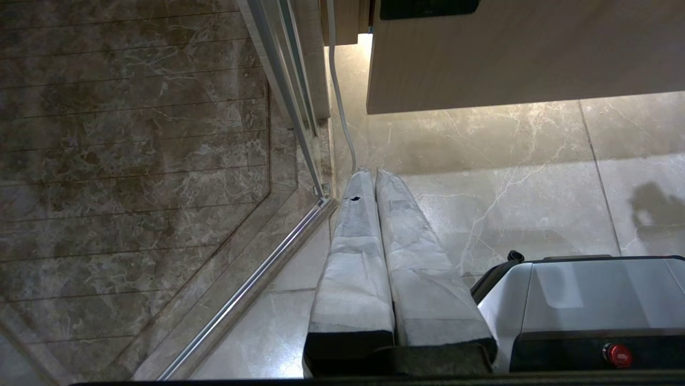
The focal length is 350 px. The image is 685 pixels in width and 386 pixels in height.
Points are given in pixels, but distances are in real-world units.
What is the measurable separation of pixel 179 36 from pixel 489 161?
743 millimetres

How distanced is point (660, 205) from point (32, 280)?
4.105ft

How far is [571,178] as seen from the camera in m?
0.724

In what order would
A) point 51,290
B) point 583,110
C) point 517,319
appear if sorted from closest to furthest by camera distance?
point 517,319
point 51,290
point 583,110

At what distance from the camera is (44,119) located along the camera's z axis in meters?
0.746

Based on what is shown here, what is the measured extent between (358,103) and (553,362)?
0.578 metres

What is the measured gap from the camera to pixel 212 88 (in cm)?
76.2

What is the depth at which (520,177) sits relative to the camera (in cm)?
72.5

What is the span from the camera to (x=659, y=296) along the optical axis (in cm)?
44.7

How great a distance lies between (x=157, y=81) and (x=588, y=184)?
949mm

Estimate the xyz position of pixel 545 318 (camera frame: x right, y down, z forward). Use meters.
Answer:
(0.264, 0.154, 0.446)

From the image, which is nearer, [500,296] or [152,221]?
[500,296]

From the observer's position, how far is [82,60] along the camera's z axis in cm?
78.1

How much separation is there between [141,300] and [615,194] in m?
0.964

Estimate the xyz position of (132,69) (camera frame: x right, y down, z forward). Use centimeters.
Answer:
(-46.1, -28.6, 77.5)

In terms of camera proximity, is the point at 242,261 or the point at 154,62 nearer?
the point at 242,261

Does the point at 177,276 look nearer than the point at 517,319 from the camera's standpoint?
No

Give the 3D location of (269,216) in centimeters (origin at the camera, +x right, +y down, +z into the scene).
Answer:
(-14.1, 3.5, 69.1)

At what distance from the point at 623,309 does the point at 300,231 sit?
50.0cm

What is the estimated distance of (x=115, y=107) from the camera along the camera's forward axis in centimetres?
75.3

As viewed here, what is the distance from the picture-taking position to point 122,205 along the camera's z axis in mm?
694

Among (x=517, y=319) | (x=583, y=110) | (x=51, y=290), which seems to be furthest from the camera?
(x=583, y=110)

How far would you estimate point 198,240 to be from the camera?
0.679m
